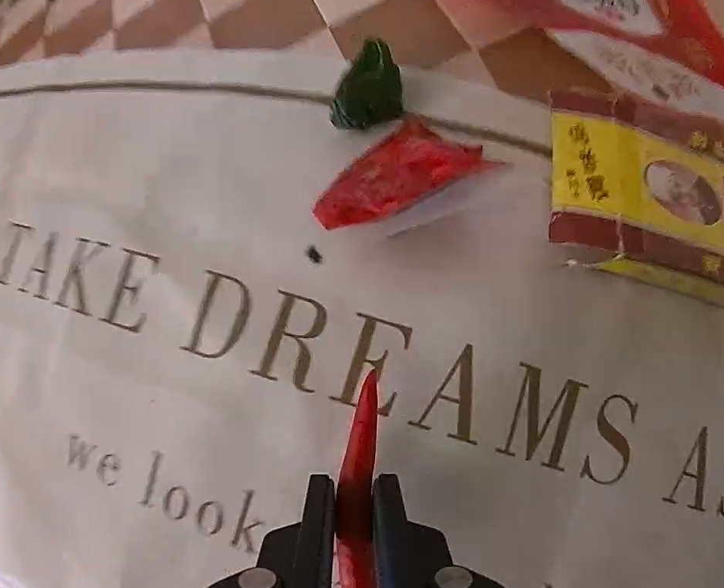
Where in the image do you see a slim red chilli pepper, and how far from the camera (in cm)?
[360,458], 10.6 cm

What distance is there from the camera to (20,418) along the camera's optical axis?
5.86 inches

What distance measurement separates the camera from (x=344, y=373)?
140mm

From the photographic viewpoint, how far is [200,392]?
0.469ft

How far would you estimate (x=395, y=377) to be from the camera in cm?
13.8

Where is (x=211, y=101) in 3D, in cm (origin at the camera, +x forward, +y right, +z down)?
(16.9, -5.8, -7.8)

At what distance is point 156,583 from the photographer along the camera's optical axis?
13.0cm

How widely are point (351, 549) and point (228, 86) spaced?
0.169 meters

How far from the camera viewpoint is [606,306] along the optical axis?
137 millimetres

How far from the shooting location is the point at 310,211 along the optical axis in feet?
0.500

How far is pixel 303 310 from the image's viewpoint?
145 mm

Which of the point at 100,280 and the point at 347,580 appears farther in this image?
the point at 100,280

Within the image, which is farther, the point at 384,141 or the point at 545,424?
the point at 384,141

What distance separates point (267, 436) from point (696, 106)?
0.209 meters

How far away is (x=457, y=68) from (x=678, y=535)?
0.604ft

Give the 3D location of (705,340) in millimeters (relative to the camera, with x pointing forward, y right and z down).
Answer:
(131, 120, 11)

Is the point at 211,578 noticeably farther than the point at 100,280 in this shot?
No

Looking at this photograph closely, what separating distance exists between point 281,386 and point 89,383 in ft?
0.248

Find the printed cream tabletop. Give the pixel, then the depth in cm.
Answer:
(39, 166), 17.6 cm
